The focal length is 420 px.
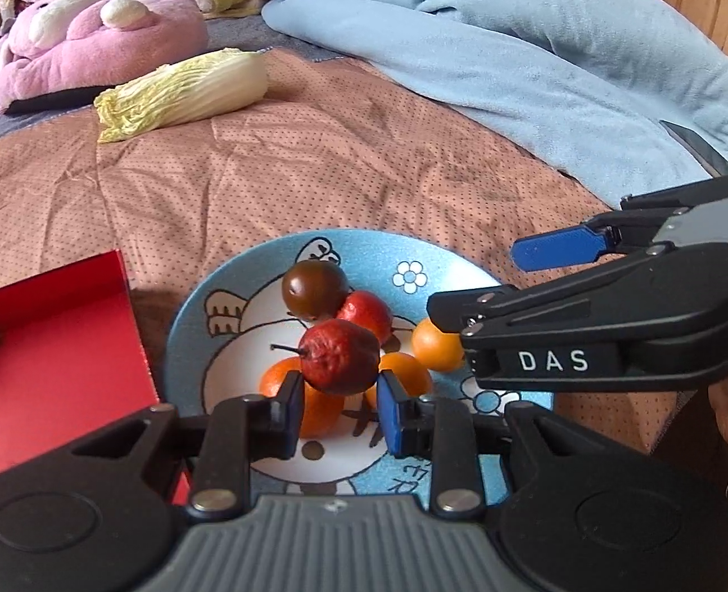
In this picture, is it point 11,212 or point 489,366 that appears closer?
point 489,366

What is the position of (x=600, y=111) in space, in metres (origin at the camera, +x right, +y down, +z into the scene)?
(0.278, -0.209, 0.393)

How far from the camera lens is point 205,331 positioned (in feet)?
0.730

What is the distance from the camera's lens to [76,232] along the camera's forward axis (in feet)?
0.908

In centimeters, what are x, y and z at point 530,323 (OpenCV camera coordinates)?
(4.8, 0.8, 11.3)

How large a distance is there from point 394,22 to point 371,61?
0.083m

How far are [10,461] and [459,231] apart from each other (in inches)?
13.14

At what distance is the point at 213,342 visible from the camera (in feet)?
0.735

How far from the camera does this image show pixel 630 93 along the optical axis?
1.533 ft

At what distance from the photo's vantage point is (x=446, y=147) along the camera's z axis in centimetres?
42.5

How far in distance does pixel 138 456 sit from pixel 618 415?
0.817ft

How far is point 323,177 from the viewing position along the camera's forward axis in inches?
13.71

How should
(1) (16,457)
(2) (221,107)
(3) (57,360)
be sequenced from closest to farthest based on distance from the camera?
(1) (16,457) → (3) (57,360) → (2) (221,107)

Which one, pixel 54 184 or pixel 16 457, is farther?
pixel 54 184

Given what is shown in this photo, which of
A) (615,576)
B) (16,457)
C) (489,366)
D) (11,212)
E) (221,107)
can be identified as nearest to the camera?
(615,576)

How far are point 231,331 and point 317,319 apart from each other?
5.1 centimetres

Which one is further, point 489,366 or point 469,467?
point 489,366

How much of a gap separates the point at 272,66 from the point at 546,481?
607 mm

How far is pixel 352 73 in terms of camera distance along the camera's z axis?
538 millimetres

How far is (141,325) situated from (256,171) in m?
0.183

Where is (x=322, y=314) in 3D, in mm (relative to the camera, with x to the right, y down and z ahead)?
(-24, 10, 240)

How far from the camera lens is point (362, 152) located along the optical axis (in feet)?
1.266

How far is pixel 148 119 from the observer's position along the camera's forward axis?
39.2 cm
